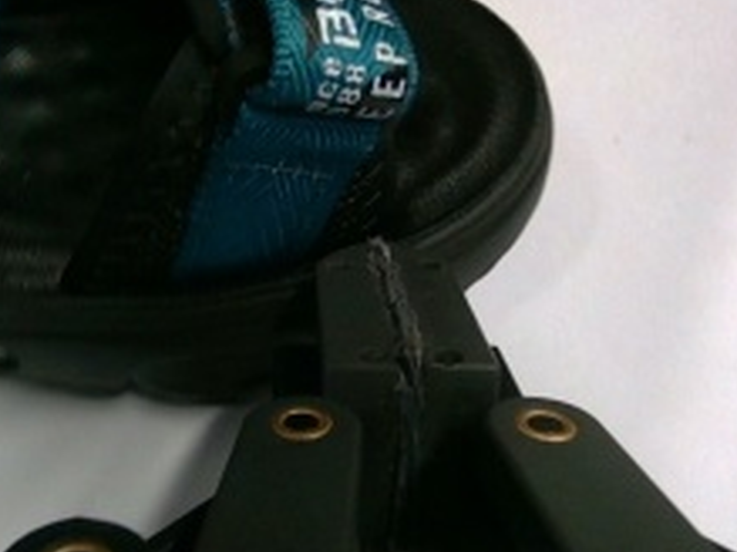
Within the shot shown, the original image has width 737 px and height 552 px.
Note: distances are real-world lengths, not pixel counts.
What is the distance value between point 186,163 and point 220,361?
1.12 inches

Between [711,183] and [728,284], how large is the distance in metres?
0.03

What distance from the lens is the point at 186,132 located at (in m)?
0.10

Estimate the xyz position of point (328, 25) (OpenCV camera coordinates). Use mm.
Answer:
(-6, -35, 100)

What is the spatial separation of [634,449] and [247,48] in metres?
0.09

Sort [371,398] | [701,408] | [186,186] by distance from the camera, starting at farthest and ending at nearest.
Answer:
[701,408], [186,186], [371,398]

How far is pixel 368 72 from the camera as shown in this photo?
0.10 m

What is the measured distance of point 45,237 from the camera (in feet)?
0.36

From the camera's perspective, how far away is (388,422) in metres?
0.07

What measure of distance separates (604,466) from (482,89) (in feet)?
0.27

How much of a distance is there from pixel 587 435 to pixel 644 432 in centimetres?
6.8

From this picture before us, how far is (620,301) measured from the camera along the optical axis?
0.14 m

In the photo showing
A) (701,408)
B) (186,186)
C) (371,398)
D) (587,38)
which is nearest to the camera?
(371,398)

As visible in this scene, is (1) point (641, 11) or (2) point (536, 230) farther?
(1) point (641, 11)

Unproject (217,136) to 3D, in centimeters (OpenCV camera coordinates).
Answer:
(-2.1, -1.9, 10.0)

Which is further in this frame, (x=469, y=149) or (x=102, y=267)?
(x=469, y=149)

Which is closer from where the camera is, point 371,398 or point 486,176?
point 371,398

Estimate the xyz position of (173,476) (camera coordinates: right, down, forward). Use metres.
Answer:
(-0.029, 0.030, 0.107)

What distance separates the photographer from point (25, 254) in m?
0.10

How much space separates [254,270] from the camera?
0.10m

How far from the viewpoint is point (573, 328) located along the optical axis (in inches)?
5.45

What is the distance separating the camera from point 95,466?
0.12 metres

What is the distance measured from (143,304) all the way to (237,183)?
23mm
